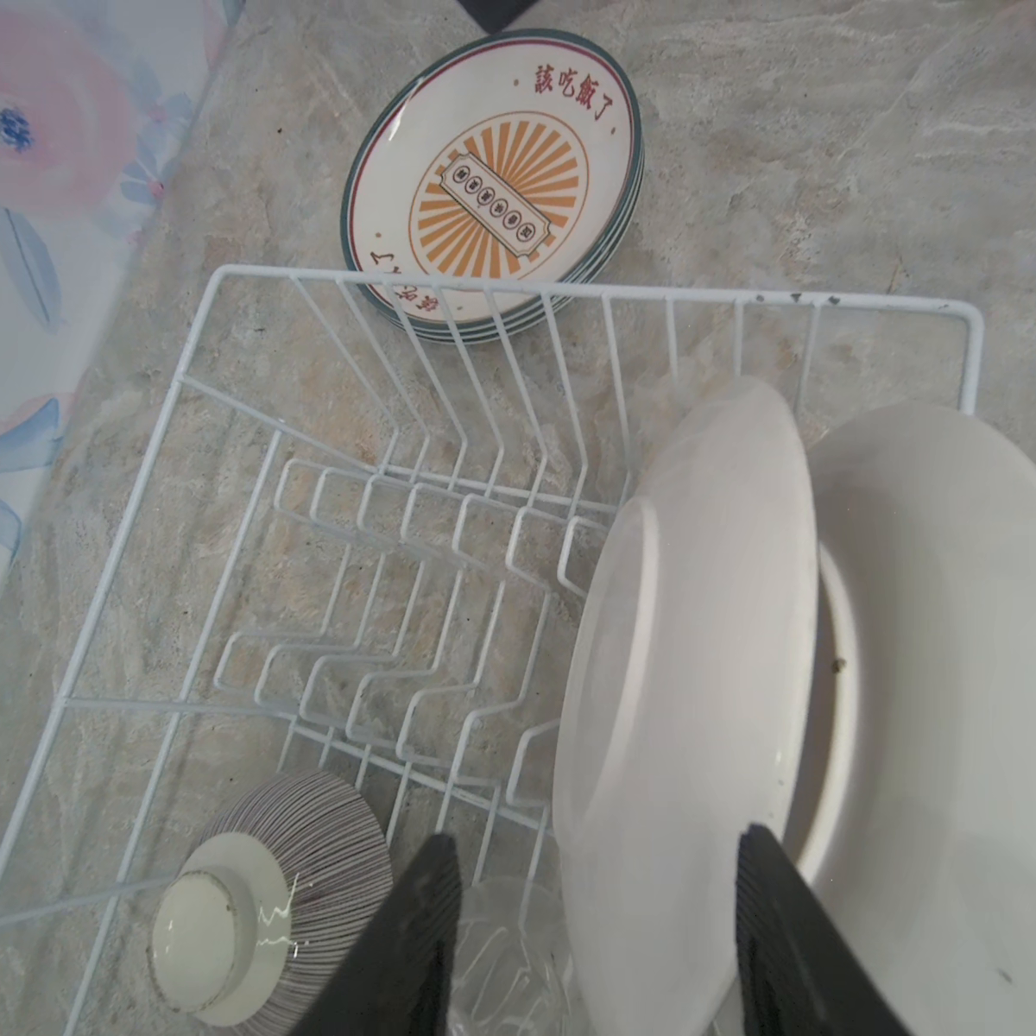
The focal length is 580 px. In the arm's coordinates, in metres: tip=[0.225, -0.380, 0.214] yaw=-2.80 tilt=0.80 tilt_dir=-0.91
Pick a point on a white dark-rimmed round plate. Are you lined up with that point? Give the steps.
White dark-rimmed round plate: at (497, 163)
Going straight down, the gripper lands at: (639, 820)
Offset right in the image ≈ -0.109 m
Offset up in the image ≈ 0.344 m
Image right, in the arm's axes = (cos(yaw), sin(yaw)) = (cos(-2.80), sin(-2.80)) = (-0.942, -0.335)
Image up, in the arm's axes = (-sin(yaw), cos(yaw)) = (0.335, -0.942)
Move = offset right × image right + offset up × image up = -0.109 × (-0.942, -0.335) + 0.344 × (0.335, -0.942) = (0.218, -0.288) m
New position = tip + move = (0.225, -0.380) + (0.218, -0.288) = (0.443, -0.668) m
Distance to move = √(0.218² + (-0.288)²) = 0.361 m
Lined up (within 0.02 m)? 0.361 ≥ 0.02, so no
